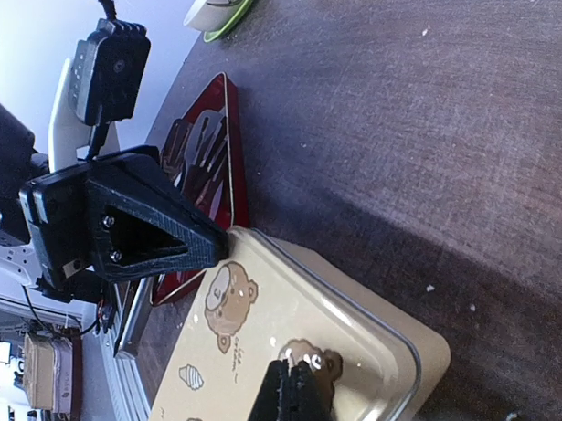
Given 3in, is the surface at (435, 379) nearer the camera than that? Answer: no
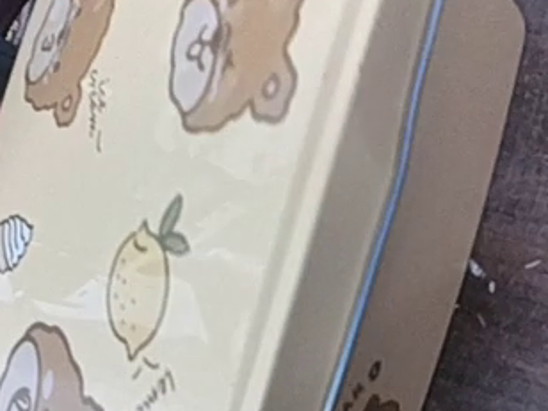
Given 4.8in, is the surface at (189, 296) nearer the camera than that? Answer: yes
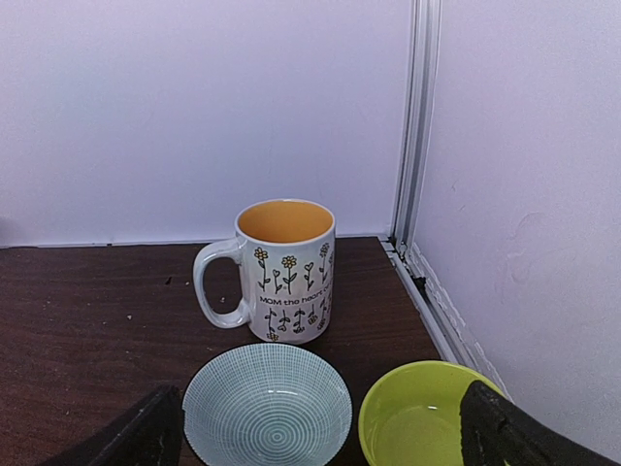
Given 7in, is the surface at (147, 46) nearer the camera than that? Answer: no
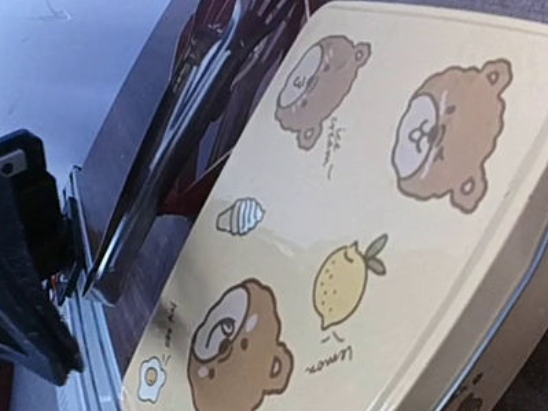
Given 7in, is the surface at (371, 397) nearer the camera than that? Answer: yes
